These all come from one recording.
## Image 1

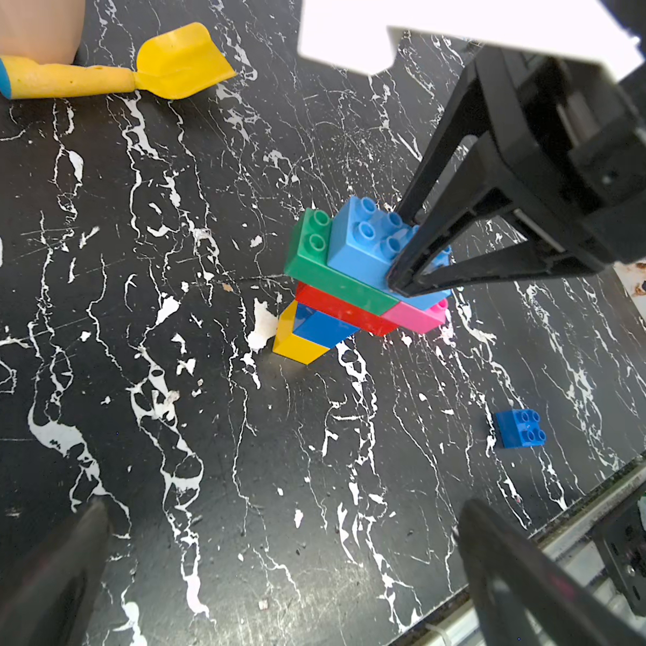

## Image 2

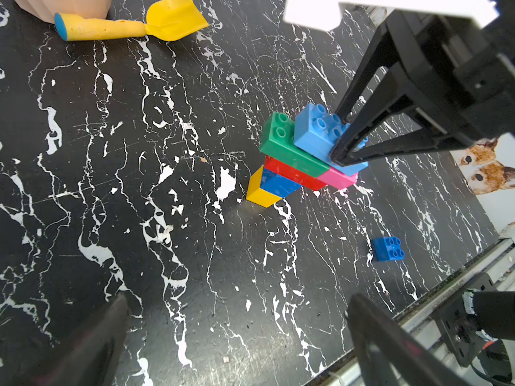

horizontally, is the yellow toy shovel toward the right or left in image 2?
Left.
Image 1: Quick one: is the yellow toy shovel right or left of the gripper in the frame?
Left.
